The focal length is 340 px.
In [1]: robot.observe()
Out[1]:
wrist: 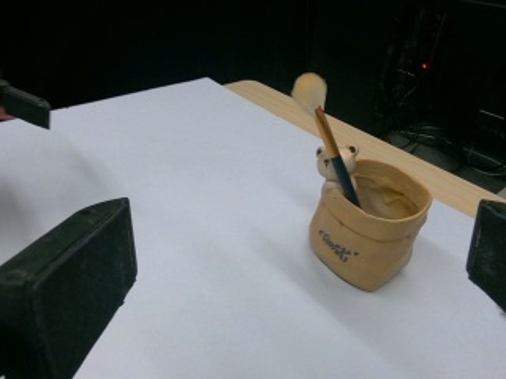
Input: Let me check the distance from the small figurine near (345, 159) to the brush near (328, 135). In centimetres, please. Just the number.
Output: 2.7
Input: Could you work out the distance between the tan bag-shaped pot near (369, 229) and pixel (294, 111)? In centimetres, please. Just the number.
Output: 38.0
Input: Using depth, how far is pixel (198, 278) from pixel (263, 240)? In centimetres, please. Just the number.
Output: 6.7
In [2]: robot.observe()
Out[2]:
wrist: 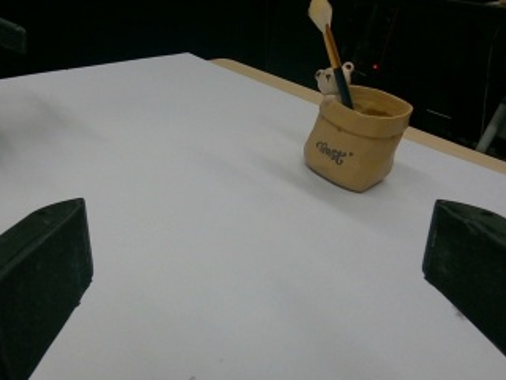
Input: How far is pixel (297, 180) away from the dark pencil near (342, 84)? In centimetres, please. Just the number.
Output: 9.6
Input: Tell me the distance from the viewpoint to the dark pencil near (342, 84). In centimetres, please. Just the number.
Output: 29.9
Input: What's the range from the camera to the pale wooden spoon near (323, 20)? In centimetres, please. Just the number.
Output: 27.6
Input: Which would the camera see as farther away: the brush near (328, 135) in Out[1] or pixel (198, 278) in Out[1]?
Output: pixel (198, 278) in Out[1]
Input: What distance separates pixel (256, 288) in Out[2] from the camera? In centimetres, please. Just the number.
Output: 22.7
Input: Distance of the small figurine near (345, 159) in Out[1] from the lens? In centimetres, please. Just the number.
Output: 23.6
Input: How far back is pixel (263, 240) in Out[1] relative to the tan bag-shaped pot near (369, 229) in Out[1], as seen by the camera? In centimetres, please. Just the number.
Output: 8.2
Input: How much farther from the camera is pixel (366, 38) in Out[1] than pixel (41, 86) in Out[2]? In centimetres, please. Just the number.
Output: 97.7
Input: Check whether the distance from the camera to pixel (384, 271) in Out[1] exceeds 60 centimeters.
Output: no
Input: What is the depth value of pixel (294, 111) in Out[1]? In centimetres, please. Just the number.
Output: 57.3
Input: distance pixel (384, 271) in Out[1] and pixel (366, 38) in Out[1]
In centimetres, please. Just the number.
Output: 144.9
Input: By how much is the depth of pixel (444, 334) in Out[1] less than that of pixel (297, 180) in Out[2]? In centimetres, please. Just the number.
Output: 10.2
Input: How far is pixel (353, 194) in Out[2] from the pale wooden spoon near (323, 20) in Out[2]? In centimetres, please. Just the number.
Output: 15.4
